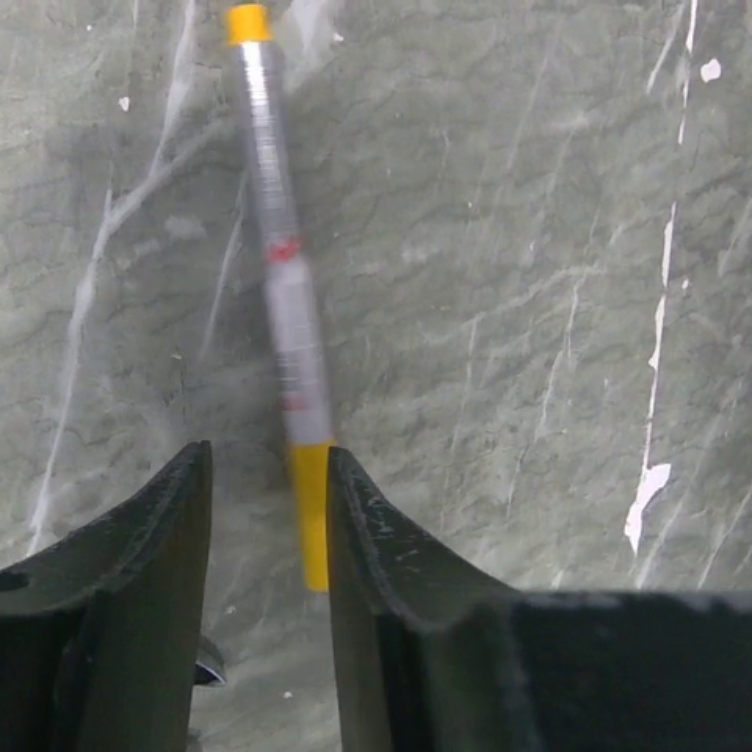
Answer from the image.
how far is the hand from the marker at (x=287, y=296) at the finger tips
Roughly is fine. 4 cm.
